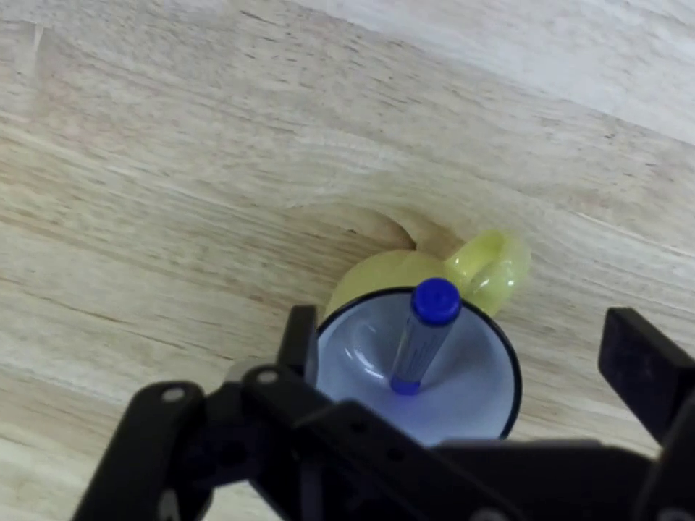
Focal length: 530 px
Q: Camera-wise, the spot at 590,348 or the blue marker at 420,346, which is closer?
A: The blue marker at 420,346 is nearer.
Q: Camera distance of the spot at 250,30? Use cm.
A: Maybe 27.3 cm.
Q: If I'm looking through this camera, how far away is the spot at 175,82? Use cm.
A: Looks like 28.2 cm.
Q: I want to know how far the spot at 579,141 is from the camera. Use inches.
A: About 10.9 in.
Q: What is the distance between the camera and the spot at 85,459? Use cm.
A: Close to 35.2 cm.
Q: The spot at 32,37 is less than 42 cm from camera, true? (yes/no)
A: yes
